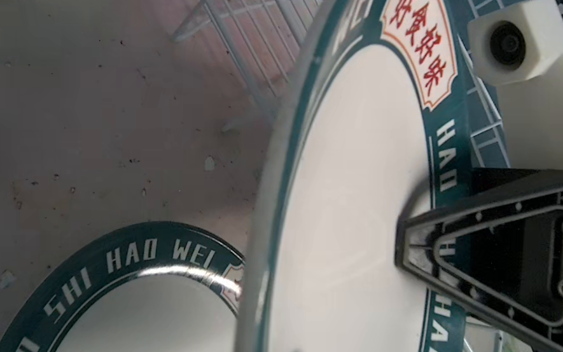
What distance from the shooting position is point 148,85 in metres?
0.294

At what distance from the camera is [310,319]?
11.1cm

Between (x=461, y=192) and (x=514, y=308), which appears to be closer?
(x=514, y=308)

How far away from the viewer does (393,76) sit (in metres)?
0.145

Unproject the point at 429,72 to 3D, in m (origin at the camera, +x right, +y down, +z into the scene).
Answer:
(0.057, -0.038, 0.166)

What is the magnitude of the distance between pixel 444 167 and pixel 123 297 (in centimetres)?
17.9

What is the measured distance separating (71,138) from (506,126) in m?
0.227

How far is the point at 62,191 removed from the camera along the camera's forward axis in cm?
23.2

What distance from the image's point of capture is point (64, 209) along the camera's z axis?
0.757 feet

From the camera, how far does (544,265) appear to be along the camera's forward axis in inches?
6.06

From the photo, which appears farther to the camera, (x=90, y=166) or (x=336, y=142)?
(x=90, y=166)

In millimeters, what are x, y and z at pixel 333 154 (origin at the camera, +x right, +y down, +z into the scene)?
(14, -5, 115)

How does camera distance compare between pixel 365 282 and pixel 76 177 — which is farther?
pixel 76 177

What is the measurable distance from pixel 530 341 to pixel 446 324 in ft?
0.149

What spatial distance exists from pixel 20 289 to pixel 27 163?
0.060 metres

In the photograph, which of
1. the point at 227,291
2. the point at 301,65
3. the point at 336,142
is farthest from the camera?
the point at 227,291

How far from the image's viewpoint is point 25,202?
0.714 feet

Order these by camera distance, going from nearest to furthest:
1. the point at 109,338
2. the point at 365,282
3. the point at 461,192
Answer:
the point at 365,282
the point at 461,192
the point at 109,338

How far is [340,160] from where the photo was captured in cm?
12.0

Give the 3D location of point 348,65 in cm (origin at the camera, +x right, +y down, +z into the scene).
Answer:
(1.8, -2.7, 11.3)

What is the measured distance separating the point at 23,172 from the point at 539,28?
245 millimetres

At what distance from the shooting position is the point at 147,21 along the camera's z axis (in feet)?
1.019

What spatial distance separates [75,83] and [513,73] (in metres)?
0.235
